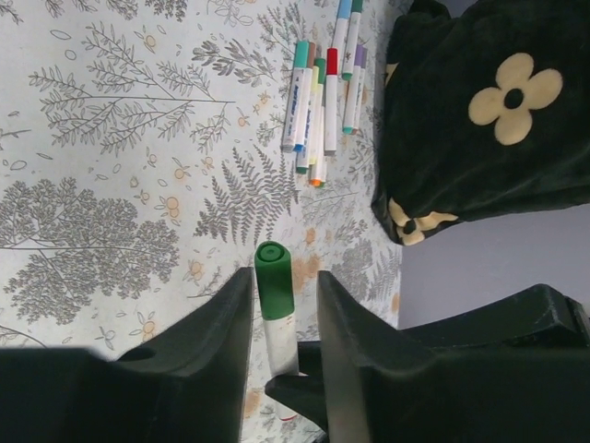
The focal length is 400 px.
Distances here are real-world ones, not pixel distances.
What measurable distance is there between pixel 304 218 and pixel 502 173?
0.293 meters

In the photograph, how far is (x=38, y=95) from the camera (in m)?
0.224

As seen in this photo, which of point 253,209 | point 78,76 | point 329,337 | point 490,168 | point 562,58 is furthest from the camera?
point 490,168

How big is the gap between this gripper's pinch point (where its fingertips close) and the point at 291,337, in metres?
0.028

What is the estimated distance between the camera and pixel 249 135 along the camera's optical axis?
37.7 cm

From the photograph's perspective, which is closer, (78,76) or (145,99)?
(78,76)

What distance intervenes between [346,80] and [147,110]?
12.66 inches

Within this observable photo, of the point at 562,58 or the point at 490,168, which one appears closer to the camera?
the point at 562,58

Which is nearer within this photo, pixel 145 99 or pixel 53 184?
pixel 53 184

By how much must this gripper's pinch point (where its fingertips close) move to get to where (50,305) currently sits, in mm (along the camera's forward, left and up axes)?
(88, 145, -30)

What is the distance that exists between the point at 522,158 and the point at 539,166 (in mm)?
26

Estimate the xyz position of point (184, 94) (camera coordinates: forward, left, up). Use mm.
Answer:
(310, 86, 99)

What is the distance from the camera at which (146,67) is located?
281 millimetres

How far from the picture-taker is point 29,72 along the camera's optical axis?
220mm

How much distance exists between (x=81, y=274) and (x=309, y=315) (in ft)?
0.977

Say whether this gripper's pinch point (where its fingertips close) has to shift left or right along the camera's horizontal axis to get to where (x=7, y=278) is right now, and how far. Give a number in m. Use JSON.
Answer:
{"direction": "left", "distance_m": 0.157}

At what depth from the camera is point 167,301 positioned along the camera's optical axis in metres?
0.310

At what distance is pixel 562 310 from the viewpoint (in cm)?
15.1

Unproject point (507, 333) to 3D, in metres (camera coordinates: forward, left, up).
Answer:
(0.153, -0.083, -0.044)

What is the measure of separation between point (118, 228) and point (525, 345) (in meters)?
0.246

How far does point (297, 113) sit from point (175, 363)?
15.07 inches

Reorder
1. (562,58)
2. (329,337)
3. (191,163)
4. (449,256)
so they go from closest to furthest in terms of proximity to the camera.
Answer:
(329,337), (191,163), (562,58), (449,256)

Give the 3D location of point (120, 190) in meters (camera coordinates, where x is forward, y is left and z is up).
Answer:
(0.270, 0.120, 0.021)

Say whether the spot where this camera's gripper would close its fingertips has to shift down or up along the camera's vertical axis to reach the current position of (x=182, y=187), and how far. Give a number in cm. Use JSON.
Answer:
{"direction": "up", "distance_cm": 4.7}

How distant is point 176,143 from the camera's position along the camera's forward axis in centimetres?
30.8

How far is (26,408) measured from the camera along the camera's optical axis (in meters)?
0.031

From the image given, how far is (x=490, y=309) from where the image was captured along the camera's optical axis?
16.6 cm
